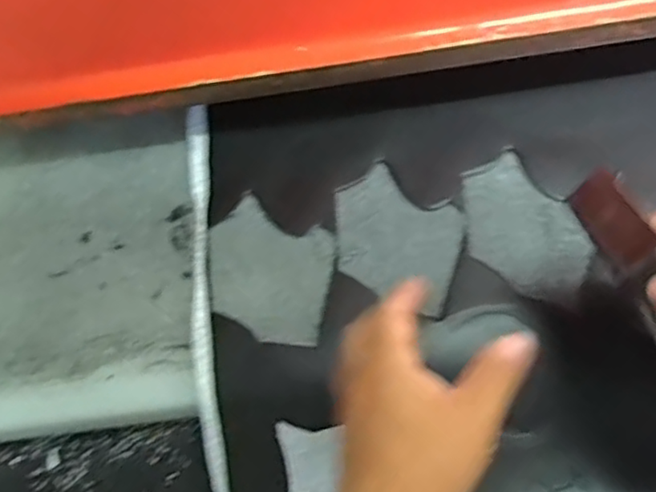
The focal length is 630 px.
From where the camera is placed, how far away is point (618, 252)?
1.155ft

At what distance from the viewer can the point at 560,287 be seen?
0.465 meters

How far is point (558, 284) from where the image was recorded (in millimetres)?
466

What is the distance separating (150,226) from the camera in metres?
0.525

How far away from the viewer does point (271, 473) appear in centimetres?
42.2

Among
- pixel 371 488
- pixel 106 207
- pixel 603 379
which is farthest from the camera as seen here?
pixel 106 207

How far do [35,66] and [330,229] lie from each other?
10.64 inches

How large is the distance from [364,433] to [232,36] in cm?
33.6

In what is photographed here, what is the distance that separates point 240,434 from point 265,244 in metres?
0.151

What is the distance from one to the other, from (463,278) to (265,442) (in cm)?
18.7

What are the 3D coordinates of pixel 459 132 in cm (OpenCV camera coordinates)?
(11.5, -9.9, 54.6)

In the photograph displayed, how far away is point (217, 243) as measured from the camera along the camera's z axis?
0.513 meters

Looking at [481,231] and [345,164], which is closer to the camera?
[481,231]

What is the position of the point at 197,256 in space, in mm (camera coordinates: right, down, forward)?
(-105, 9, 508)

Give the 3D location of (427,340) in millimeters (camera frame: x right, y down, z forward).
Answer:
(71, 67, 447)

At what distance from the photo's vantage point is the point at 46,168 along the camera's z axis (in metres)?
0.566

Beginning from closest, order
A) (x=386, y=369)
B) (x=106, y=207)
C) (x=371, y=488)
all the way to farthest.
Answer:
1. (x=371, y=488)
2. (x=386, y=369)
3. (x=106, y=207)

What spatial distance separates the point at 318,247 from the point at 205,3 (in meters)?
0.205

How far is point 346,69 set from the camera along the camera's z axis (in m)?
0.523

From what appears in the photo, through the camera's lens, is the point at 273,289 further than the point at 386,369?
Yes

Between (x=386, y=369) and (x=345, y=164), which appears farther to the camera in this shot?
(x=345, y=164)

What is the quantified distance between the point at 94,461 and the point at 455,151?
377mm

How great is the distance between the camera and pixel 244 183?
0.535 metres
